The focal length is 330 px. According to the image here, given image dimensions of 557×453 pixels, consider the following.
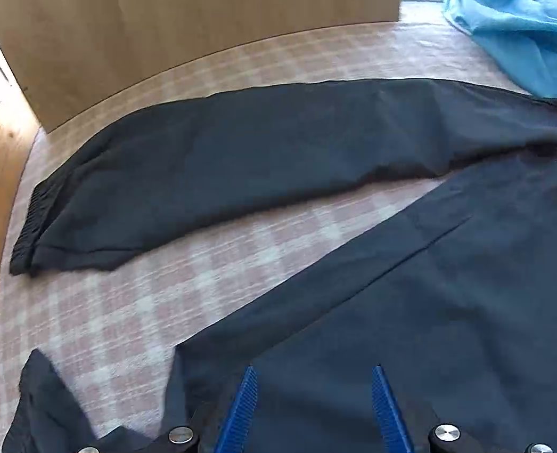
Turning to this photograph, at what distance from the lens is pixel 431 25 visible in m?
0.432

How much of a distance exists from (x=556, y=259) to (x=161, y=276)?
32.6 cm

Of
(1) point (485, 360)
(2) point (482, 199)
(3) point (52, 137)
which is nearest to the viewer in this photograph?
(1) point (485, 360)

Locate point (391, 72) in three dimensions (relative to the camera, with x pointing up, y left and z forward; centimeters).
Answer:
(19.7, -13.1, 35.9)

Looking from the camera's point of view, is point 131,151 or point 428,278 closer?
point 428,278

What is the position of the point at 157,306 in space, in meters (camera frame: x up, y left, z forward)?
(-0.055, 0.091, 0.225)

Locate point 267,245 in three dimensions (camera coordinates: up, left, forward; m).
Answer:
(-0.014, 0.008, 0.242)

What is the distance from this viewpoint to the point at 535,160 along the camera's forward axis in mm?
254

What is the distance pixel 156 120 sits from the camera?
1.004ft

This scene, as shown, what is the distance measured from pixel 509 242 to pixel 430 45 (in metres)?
0.339

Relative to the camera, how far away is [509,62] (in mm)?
325

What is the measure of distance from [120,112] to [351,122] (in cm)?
29.1

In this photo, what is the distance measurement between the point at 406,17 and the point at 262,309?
53.3cm

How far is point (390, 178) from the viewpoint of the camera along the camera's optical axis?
25.9cm

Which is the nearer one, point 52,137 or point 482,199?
point 482,199

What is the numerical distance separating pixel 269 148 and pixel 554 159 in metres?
0.295

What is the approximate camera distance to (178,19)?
1.186 feet

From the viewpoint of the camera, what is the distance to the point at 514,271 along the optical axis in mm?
202

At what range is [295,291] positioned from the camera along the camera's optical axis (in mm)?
209

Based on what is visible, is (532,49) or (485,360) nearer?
(485,360)

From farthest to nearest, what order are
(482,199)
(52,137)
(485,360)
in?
1. (52,137)
2. (482,199)
3. (485,360)

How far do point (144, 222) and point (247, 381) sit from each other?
0.195 meters

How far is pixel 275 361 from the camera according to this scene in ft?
0.613
